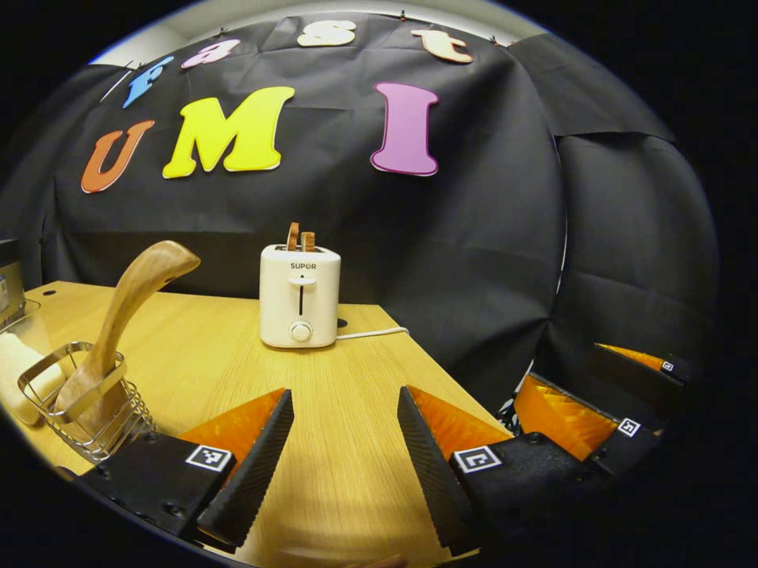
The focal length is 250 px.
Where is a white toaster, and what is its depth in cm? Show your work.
Pixel: (300, 275)
Opposite edges: (259, 295), (338, 298)
Size in pixels = sqrt((338 - 259)^2 + (298 - 295)^2) = 79 px
Real size ≈ 11.6 cm
Depth = focal length * real size / size in pixels = 250 * 11.6 / 79 = 36.7 cm
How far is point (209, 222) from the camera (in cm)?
48.7
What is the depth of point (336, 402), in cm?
26.6
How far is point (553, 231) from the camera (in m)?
0.465
